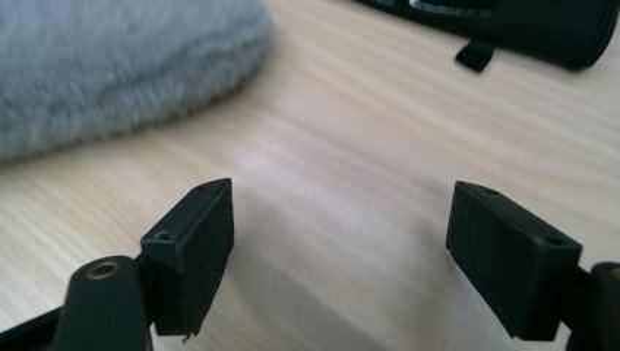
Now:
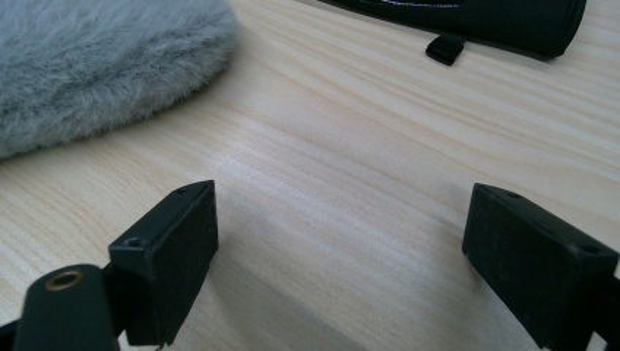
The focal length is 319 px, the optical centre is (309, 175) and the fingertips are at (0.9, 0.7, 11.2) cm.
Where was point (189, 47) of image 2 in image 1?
[230, 48]
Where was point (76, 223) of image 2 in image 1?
[116, 217]
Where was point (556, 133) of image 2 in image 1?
[581, 146]
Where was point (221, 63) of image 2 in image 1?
[256, 64]
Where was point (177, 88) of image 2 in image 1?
[215, 88]
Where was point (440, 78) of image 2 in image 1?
[468, 85]
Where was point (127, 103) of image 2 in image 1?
[168, 101]
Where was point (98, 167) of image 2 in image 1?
[135, 163]
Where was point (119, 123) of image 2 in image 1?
[157, 121]
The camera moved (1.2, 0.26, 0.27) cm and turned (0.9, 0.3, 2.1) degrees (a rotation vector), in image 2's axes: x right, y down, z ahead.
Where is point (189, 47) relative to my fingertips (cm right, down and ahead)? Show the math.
In image 1: (230, 48)
Lens distortion: small
Corrected for the turn = (230, 48) rotated by (-0.9, -0.3, -2.1) degrees = (224, 57)
Disparity in x = 224 - 189 = 35 px
Pixels from centre = 224 - 309 = -85 px
Depth = (focal length · move right - pixels from centre · move ahead) / disparity = (319 · 1.2 - (-85) · 0.27) / 35 = (382.8 - (-22.95)) / 35 = 405.75 / 35 = 11.6 cm
Right of the camera = (x - centre x) · depth / focal length = (189 - 309) · 11.6 / 319 = -4.4 cm
Down from the camera = (y - centre y) · depth / focal length = (47 - 175) · 11.6 / 319 = -4.7 cm
From the fingertips = (right, down, depth) - fingertips = (-4.4, -4.7, 11.6) - (0.9, 0.7, 11.2) = (-5.3, -5.4, 0.4) cm
Between the fingers? no
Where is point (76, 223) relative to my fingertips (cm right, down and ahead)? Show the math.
In image 1: (116, 217)
Lens distortion: small
Corrected for the turn = (116, 217) rotated by (-0.9, -0.3, -2.1) degrees = (115, 229)
Disparity in x = 115 - 76 = 39 px
Pixels from centre = 115 - 309 = -194 px
Depth = (focal length · move right - pixels from centre · move ahead) / disparity = (319 · 1.2 - (-194) · 0.27) / 39 = (382.8 - (-52.38)) / 39 = 435.18 / 39 = 11.2 cm
Right of the camera = (x - centre x) · depth / focal length = (76 - 309) · 11.2 / 319 = -8.2 cm
Down from the camera = (y - centre y) · depth / focal length = (223 - 175) · 11.2 / 319 = 1.7 cm
From the fingertips = (right, down, depth) - fingertips = (-8.2, 1.7, 11.2) - (0.9, 0.7, 11.2) = (-9.1, 1.0, 0.0) cm
Between the fingers? no
